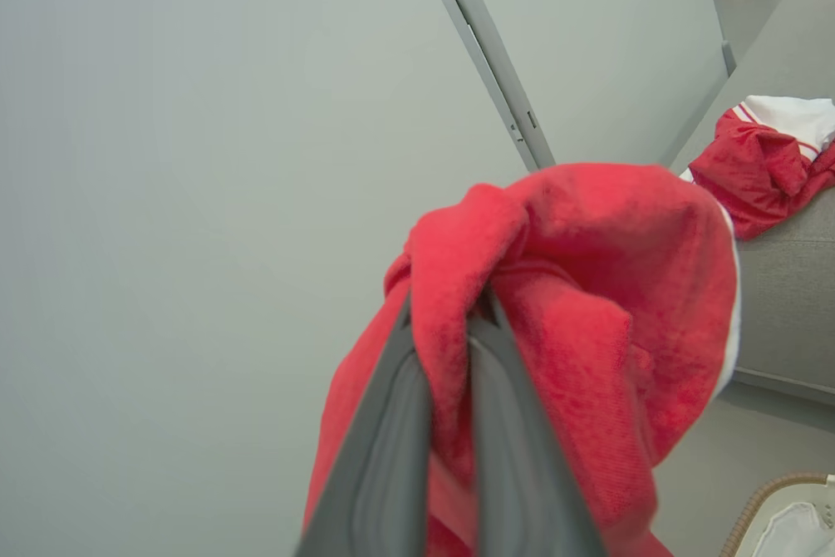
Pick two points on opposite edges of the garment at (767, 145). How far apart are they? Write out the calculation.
Actual size: about 13.0 cm
Edge pixels: (733, 108), (814, 196)
Apparent size = sqrt((814 - 733)^2 + (196 - 108)^2) = 120 px
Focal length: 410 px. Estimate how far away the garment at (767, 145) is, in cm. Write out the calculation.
Depth = focal length * actual size / apparent size = 410 * 13.0 / 120 = 44.4 cm
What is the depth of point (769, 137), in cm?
40.9
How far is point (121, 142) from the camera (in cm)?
37.8
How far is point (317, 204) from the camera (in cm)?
52.1
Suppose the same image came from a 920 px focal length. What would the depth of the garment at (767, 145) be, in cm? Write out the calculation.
Depth = focal length * actual size / apparent size = 920 * 13.0 / 120 = 99.7 cm
